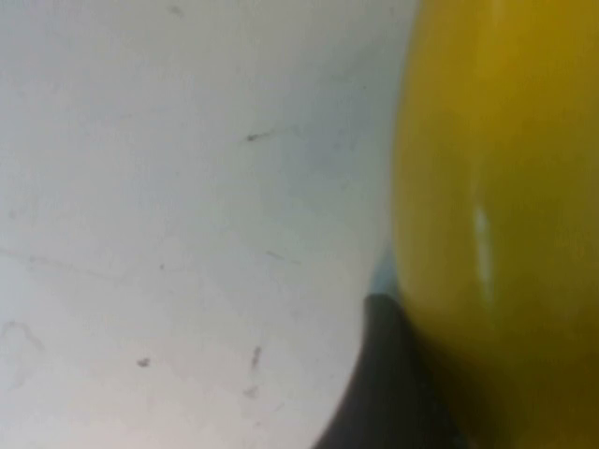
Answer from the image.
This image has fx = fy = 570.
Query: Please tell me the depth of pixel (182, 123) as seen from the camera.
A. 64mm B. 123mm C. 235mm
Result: B
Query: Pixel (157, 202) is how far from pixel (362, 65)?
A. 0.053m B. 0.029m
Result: A
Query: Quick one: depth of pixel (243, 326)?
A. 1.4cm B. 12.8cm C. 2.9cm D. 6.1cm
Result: B
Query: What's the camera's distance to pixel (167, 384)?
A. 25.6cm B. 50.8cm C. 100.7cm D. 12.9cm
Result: D
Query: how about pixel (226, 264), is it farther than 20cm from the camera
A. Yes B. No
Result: B
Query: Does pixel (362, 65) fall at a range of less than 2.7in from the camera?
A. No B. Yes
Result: A
